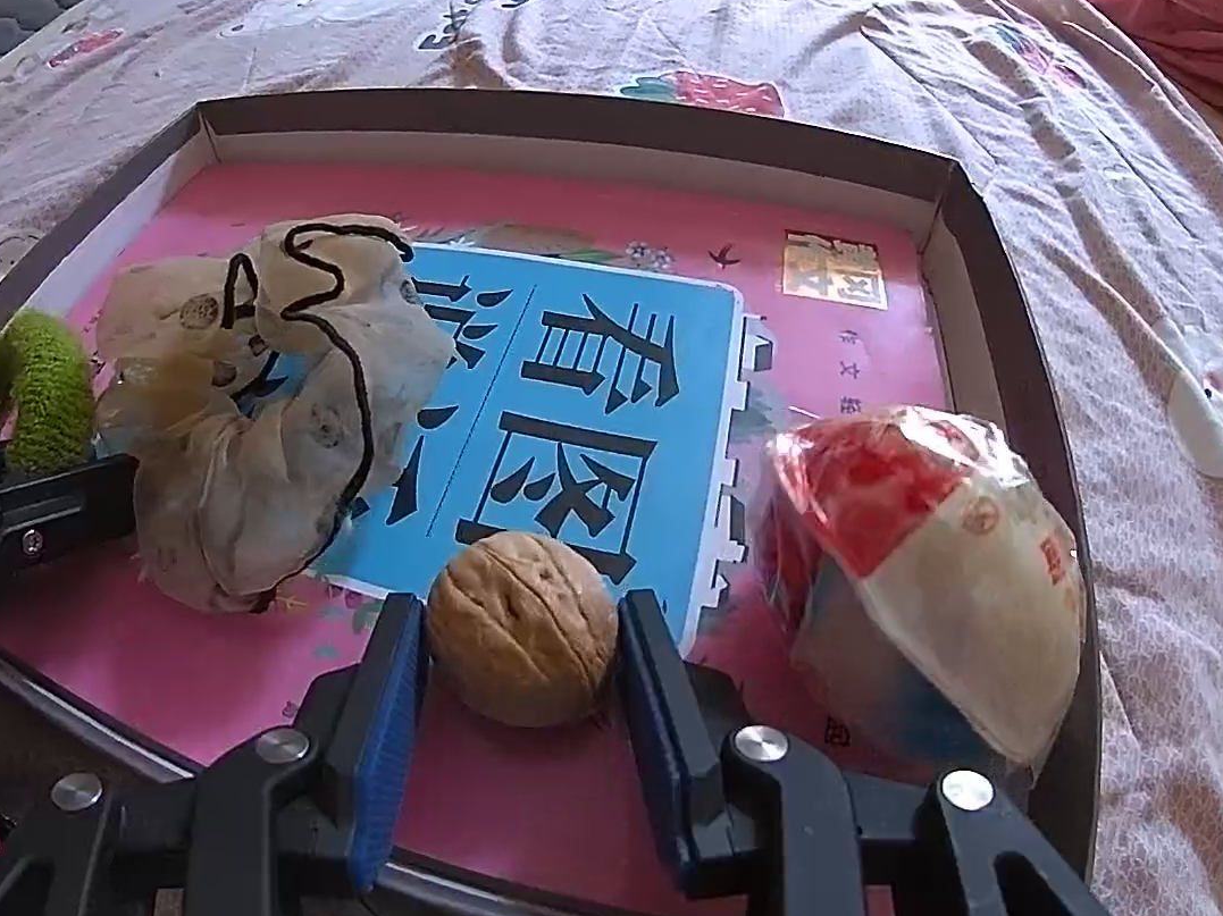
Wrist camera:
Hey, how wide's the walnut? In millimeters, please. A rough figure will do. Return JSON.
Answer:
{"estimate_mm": 32}
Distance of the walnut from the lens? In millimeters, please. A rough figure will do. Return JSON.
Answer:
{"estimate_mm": 108}
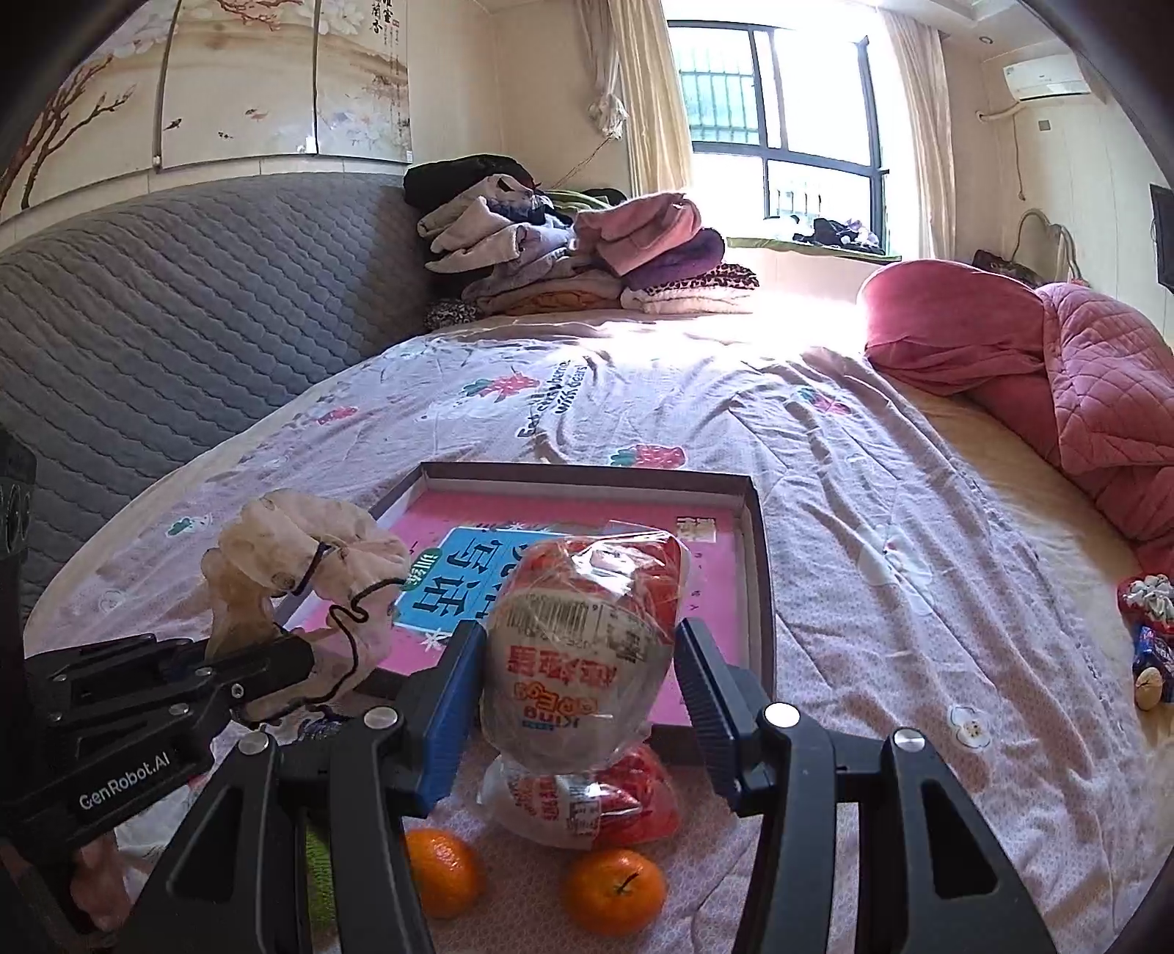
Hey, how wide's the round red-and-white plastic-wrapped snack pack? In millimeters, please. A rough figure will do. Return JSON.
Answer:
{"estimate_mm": 47}
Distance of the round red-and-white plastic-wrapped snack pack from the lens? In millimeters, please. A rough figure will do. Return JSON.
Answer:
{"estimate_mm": 101}
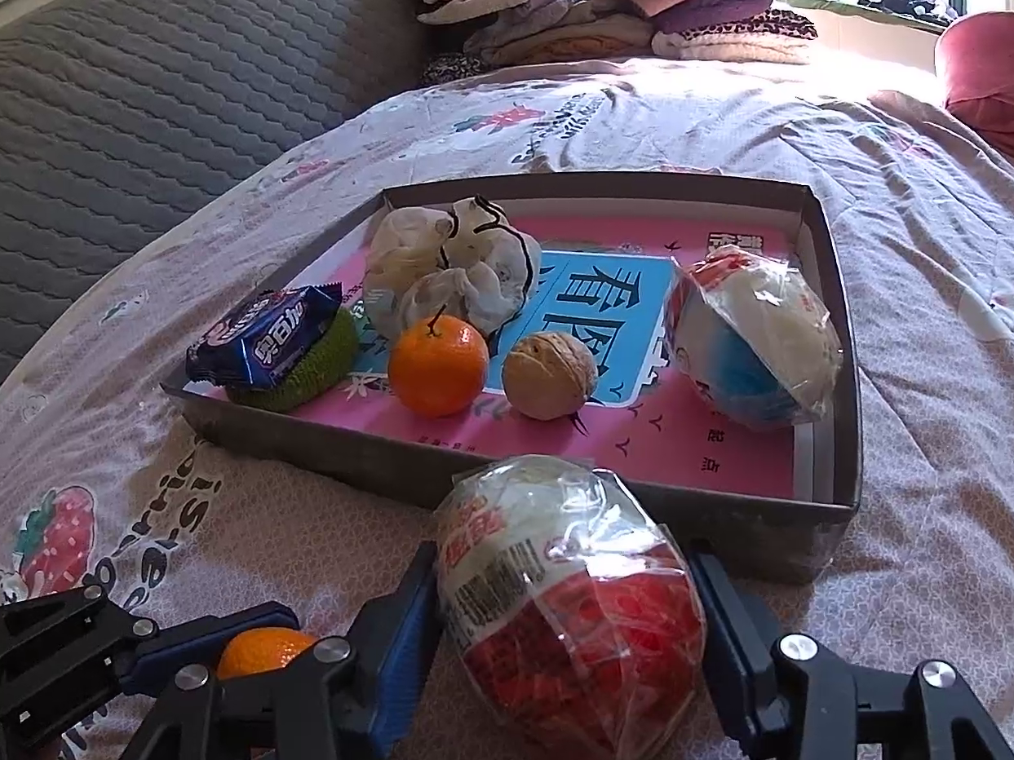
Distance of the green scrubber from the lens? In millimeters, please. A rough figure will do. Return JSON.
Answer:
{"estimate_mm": 205}
